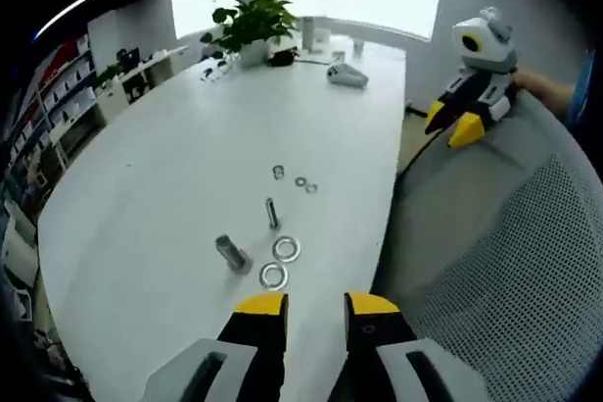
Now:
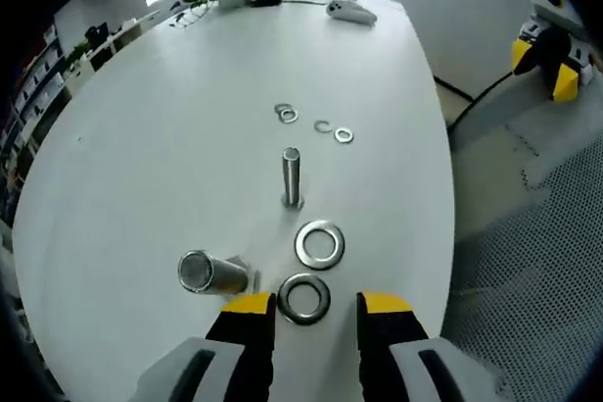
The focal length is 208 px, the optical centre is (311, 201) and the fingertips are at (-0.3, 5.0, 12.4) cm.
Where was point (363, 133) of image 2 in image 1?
[327, 186]
